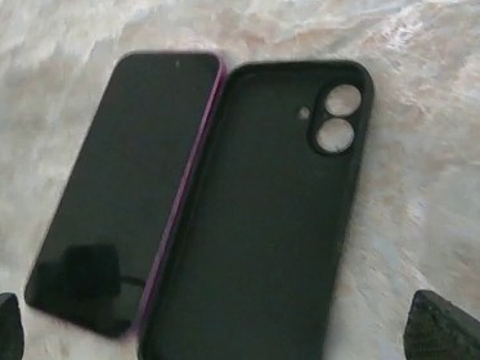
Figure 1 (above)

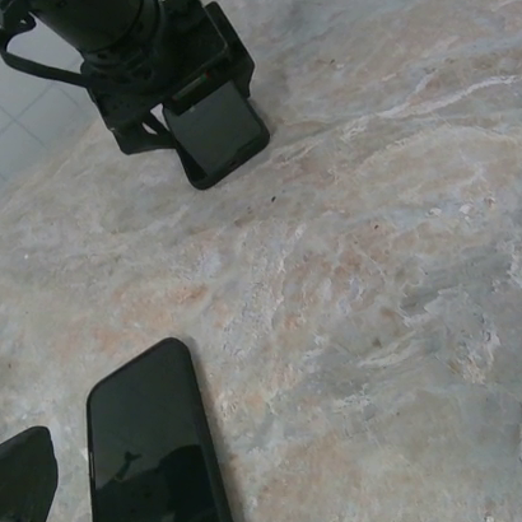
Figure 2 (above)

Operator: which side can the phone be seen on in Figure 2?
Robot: left
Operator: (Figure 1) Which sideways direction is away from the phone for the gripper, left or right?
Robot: right
